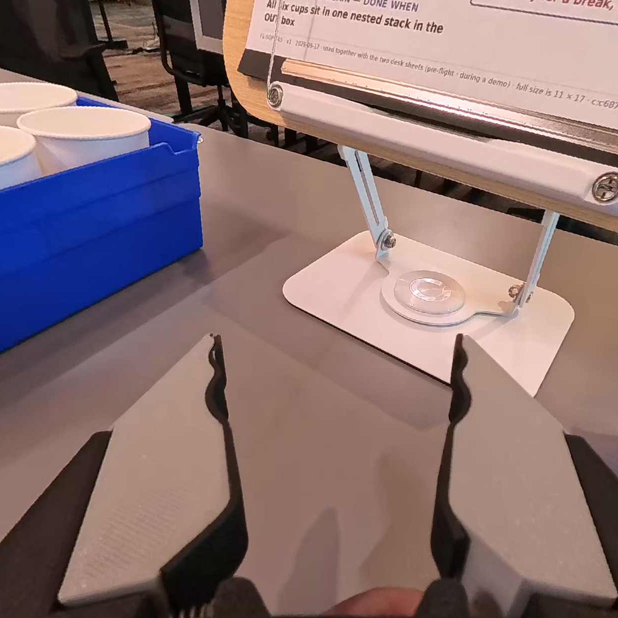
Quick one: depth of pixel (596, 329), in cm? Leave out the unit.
33.0
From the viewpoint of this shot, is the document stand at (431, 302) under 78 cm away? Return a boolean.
True
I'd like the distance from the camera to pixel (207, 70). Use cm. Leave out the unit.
267.1
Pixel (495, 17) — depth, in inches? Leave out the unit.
8.2
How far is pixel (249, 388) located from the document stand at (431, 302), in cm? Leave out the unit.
16.9
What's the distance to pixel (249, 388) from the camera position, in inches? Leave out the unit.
10.9
